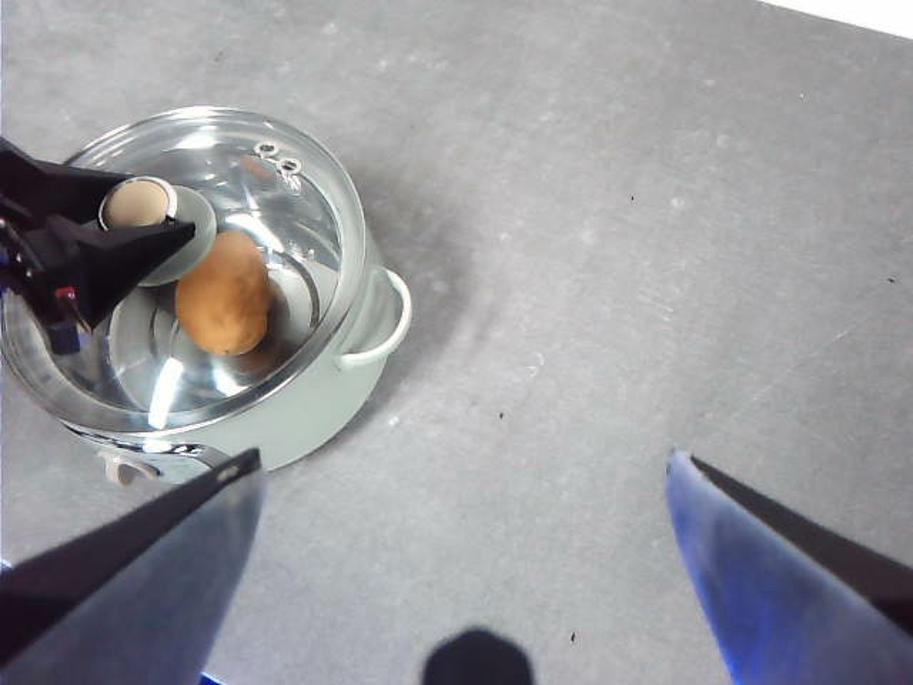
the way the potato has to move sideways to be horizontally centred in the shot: right.
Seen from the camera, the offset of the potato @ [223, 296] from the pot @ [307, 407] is 64 mm left, 75 mm up and 23 mm forward.
